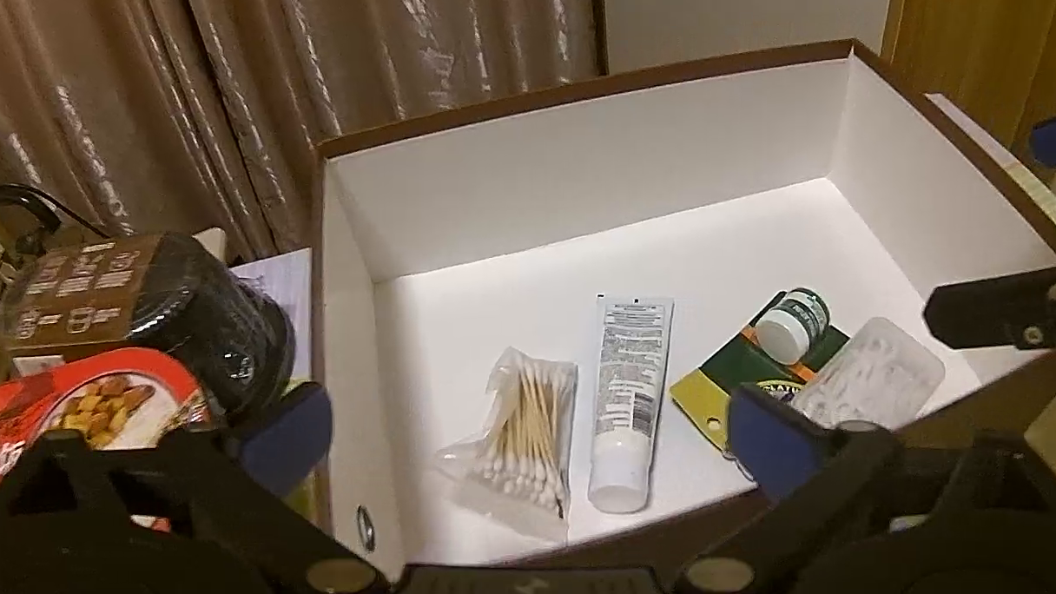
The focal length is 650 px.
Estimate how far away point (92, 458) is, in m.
0.076
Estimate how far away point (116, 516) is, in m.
0.063
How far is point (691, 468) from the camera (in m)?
0.303
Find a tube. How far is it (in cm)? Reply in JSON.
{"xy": [626, 390], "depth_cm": 31.9}
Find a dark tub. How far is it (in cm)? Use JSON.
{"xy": [144, 305], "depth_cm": 29.9}
